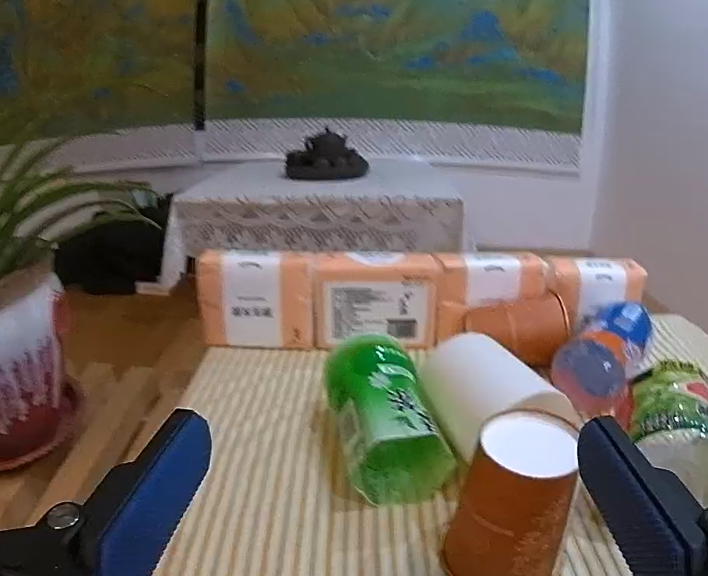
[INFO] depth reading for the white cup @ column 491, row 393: 27.1 centimetres.
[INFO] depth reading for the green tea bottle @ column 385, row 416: 26.7 centimetres.
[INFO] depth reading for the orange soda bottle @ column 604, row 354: 33.0 centimetres.
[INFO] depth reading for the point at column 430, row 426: 25.8 centimetres.
